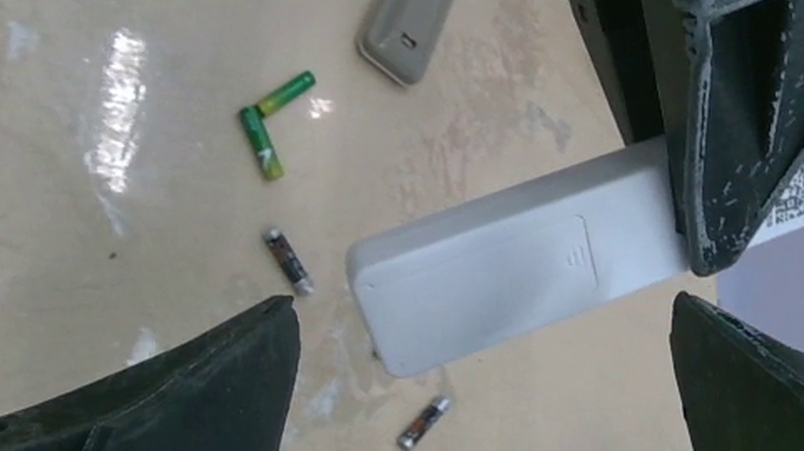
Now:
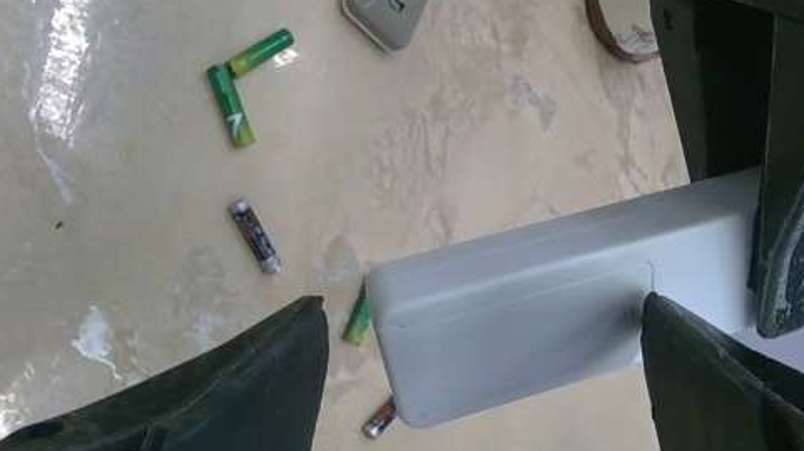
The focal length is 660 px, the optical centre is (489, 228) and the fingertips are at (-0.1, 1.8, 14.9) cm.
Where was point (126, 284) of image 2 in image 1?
[172, 308]
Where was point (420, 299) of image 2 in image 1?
[386, 261]
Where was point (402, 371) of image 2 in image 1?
[378, 326]
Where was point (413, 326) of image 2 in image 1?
[383, 285]
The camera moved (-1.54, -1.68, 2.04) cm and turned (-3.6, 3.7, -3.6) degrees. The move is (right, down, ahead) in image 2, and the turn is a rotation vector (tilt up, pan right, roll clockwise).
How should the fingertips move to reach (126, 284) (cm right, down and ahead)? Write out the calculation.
Same point in image 1: (172, 308)
Lens distortion: small
With the camera's turn undone = (172, 308) rotated by (3.6, -3.7, 3.6) degrees = (116, 246)
Shift in y = 246 − 284 = -38 px
Pixels from centre = 246 − 228 = 18 px
Depth = (focal length × move down − pixels from centre × move ahead) / shift = (660 × (-1.68) − 18 × 2.04) / (-38) = (-1108.8 − 36.72) / (-38) = -1145.52 / (-38) = 30.1 cm
Right of the camera ≈ -16.8 cm
Down from the camera ≈ 2.6 cm
From the fingertips = (right, down, depth) − fingertips = (-16.8, 2.6, 30.1) − (-0.1, 1.8, 14.9) = (-16.7, 0.8, 15.2) cm
Would closing now pinch that exact spot? no
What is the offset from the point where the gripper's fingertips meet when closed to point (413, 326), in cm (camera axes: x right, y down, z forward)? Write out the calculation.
Same point in image 1: (383, 285)
Lens distortion: small
With the camera's turn undone = (383, 285) rotated by (3.6, -3.7, 3.6) degrees = (337, 236)
Shift in y = 236 − 326 = -90 px
Pixels from centre = 236 − 228 = 8 px
Depth = (focal length × move down − pixels from centre × move ahead) / shift = (660 × (-1.68) − 8 × 2.04) / (-90) = (-1108.8 − 16.32) / (-90) = -1125.12 / (-90) = 12.5 cm
Right of the camera = (x − centre x) × depth / focal length = (413 − 489) × 12.5 / 660 = -1.4 cm
Down from the camera = (y − centre y) × depth / focal length = (326 − 228) × 12.5 / 660 = 1.9 cm
From the fingertips = (right, down, depth) − fingertips = (-1.4, 1.9, 12.5) − (-0.1, 1.8, 14.9) = (-1.3, 0.1, -2.4) cm
Would closing now pinch that exact spot? maybe
